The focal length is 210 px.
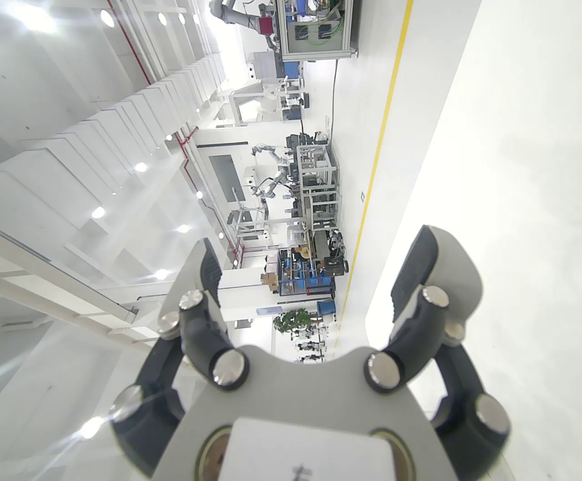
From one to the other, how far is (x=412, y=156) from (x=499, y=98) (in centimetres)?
158.6

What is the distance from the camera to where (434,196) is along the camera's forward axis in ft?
1.100

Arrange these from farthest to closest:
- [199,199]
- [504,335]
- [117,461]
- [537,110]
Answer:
[199,199] → [117,461] → [504,335] → [537,110]

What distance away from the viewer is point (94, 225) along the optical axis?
11.345ft

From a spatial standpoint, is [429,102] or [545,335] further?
[429,102]

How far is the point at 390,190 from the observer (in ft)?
6.658

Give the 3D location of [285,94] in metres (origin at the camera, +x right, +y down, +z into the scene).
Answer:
(-0.629, -3.544, 5.505)

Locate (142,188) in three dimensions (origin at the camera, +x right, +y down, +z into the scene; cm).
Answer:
(-342.5, -75.4, 416.5)

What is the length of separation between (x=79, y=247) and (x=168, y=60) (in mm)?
3832

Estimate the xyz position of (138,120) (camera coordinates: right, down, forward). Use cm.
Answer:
(-260.5, -160.7, 310.5)

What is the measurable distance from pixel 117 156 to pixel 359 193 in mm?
3456

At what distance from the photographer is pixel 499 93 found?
0.217 m

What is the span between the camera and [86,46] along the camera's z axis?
108.93 inches

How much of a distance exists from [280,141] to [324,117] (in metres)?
1.694

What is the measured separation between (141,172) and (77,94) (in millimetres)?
1768

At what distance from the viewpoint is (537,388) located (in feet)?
0.651

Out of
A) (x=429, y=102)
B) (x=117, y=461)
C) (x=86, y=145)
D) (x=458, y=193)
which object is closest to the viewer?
(x=458, y=193)

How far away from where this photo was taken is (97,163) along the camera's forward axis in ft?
8.449

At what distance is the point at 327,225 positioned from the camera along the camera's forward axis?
14.609 ft

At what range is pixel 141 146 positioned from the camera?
125.14 inches

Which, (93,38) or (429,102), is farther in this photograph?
(93,38)

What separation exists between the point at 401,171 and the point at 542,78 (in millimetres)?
1761

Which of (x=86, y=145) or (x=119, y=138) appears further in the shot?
(x=119, y=138)
